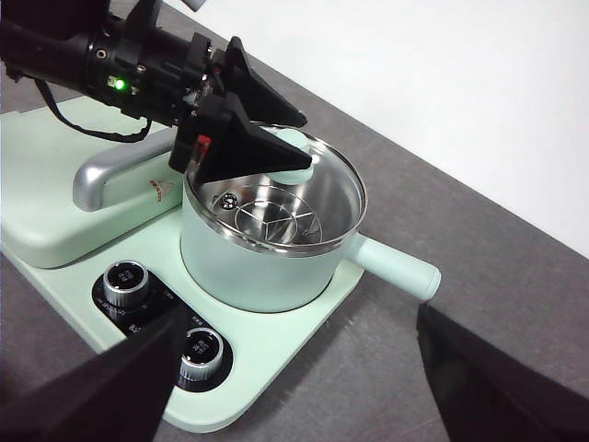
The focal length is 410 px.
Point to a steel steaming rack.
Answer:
(271, 216)

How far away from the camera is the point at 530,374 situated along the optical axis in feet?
0.269

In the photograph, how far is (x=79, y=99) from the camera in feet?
1.509

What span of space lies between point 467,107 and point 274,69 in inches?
14.82

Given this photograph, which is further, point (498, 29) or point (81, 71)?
point (498, 29)

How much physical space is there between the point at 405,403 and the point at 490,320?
6.75 inches

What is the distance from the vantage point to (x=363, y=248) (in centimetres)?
36.3

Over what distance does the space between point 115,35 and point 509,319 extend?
504 mm

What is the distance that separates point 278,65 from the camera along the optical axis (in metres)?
0.817

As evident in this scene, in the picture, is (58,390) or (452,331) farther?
(452,331)

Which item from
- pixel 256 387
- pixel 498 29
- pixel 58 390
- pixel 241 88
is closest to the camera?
pixel 58 390

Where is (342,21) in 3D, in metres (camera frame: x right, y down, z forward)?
(0.069, -0.335, 0.705)

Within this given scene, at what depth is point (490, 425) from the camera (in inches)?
3.27

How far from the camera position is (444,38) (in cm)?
62.4

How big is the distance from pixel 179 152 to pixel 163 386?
0.657ft

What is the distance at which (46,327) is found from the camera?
0.363m

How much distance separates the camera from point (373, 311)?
0.466 meters

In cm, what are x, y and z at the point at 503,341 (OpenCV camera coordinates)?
(23.4, 14.1, 48.3)
